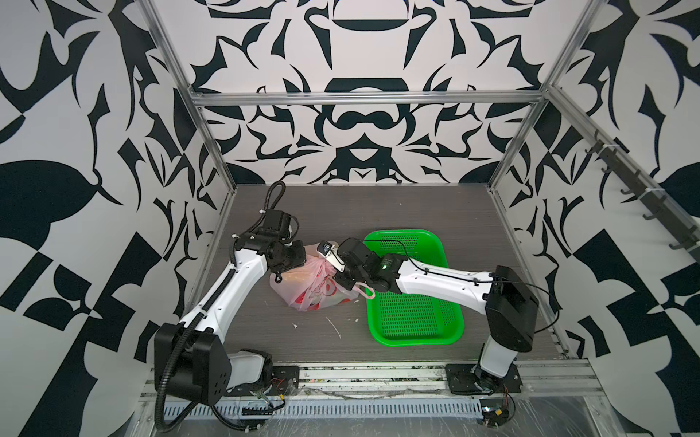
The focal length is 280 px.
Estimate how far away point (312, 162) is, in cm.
119.4
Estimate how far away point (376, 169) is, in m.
1.23
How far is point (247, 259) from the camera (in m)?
0.54
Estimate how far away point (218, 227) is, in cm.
116.1
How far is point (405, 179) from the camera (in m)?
1.28
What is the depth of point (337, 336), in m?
0.83
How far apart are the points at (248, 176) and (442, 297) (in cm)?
100.3
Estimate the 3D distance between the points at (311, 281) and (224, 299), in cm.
35.8
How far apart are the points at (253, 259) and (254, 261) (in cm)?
0.4
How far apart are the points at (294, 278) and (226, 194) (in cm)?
69.4
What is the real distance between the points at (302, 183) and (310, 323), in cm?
64.8
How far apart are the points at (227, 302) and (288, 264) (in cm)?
27.1
